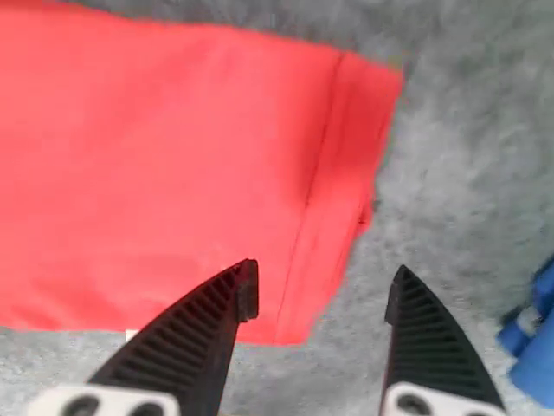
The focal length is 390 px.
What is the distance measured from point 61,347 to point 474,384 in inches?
9.70

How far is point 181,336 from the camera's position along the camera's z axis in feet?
0.308

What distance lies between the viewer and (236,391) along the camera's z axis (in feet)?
0.857

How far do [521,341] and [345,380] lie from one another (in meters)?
0.104

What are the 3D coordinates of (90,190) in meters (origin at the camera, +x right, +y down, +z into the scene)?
(-0.084, -0.007, 0.182)

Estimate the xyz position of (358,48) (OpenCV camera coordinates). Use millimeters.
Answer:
(31, -57, 143)

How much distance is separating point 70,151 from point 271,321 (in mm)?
135

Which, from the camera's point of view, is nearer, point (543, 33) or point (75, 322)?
point (543, 33)

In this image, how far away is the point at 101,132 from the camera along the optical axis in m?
0.166

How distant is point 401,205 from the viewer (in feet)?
0.581

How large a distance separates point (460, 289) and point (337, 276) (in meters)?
0.064

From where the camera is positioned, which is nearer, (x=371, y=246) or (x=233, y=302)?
(x=233, y=302)

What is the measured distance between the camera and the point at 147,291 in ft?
0.707

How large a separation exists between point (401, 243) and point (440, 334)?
0.100m

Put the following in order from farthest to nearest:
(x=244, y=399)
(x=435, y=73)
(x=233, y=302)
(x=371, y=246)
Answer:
1. (x=244, y=399)
2. (x=371, y=246)
3. (x=435, y=73)
4. (x=233, y=302)

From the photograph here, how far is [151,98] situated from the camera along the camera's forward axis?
0.515 feet

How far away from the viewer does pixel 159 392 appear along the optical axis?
0.079 metres

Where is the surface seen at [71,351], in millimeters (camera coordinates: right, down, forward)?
(-127, 92, 248)

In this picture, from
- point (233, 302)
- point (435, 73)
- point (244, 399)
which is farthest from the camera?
point (244, 399)

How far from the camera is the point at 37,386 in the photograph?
273 millimetres

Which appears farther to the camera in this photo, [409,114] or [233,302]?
[409,114]

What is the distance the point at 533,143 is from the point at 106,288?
216 mm

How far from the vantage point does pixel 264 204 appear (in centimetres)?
18.1
